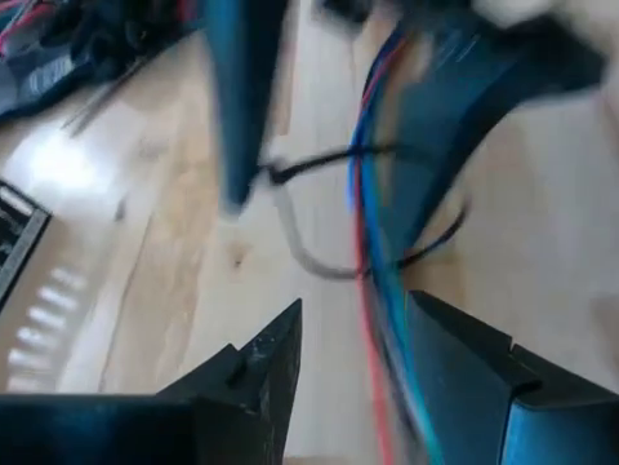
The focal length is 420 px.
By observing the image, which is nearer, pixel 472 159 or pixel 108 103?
pixel 472 159

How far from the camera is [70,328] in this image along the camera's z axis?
234 millimetres

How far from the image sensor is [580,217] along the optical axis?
17.6 centimetres

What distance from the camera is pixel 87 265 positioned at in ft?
0.846

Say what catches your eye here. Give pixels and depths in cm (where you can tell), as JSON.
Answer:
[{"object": "black ziptie", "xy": [341, 212], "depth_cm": 21.8}, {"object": "wires", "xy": [375, 337]}]

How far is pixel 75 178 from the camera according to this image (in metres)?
0.311

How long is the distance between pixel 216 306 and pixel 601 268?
0.567ft

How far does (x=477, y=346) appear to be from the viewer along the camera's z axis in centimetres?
7.2

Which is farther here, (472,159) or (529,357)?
(472,159)

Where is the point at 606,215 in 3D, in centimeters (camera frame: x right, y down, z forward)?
(12.7, -0.7, 17.3)

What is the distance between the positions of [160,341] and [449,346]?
170 millimetres

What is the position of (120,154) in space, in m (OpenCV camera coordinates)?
(-0.138, -0.057, 0.310)

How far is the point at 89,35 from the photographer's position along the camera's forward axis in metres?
0.356

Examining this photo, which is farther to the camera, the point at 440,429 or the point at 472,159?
the point at 472,159

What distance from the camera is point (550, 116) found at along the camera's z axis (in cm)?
20.9

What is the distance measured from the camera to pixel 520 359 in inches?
2.64

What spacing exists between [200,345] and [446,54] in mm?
165

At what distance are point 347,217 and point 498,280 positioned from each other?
7.8 centimetres
